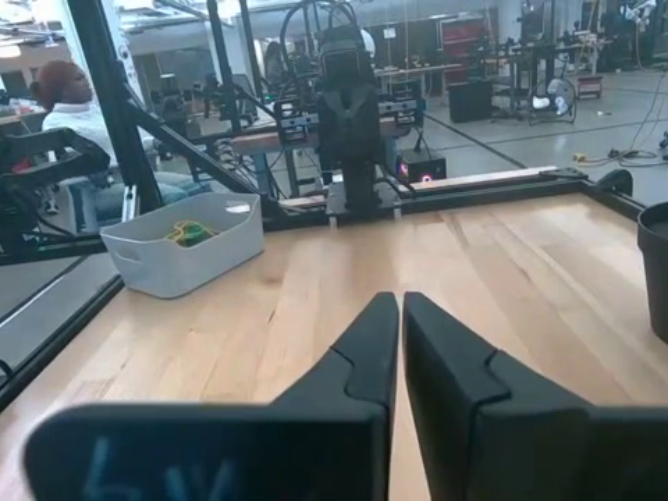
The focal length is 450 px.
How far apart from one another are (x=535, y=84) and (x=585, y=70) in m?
0.57

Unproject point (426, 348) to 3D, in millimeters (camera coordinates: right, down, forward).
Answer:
(17, 18, 82)

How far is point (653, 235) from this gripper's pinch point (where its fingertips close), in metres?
0.33

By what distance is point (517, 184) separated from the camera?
778 millimetres

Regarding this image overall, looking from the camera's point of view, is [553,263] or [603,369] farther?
[553,263]

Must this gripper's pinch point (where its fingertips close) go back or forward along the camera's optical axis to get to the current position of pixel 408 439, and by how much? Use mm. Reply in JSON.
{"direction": "forward", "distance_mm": 203}

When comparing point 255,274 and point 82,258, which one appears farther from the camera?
point 82,258

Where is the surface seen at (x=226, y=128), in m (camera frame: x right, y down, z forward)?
(-0.548, -0.620, 2.329)

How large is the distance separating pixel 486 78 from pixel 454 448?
5.15 metres

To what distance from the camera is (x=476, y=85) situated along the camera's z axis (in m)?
4.64

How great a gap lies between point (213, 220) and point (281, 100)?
239 mm

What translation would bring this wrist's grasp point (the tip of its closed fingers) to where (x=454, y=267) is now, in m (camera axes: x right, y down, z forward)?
(0.132, 0.003, 0.439)

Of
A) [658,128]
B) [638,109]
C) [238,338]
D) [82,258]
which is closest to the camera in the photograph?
[238,338]

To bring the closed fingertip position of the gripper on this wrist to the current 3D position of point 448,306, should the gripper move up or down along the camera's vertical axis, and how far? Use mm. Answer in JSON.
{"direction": "down", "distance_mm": 40}

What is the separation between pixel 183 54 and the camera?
387.2 cm

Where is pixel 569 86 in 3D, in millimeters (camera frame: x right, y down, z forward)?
(2529, -1754, 4706)

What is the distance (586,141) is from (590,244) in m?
4.36

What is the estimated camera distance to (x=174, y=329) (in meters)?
0.51

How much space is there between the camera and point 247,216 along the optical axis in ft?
2.33

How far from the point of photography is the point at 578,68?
466.3 cm

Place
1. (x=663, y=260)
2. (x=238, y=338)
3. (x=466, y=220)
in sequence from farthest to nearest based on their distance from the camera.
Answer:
(x=466, y=220)
(x=238, y=338)
(x=663, y=260)

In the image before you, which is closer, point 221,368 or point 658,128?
point 221,368

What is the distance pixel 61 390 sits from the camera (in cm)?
42.7

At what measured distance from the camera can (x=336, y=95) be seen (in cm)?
57.2

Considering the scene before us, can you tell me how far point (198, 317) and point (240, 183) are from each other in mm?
283

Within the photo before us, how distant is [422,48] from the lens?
4458mm

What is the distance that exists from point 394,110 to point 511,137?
4489 millimetres
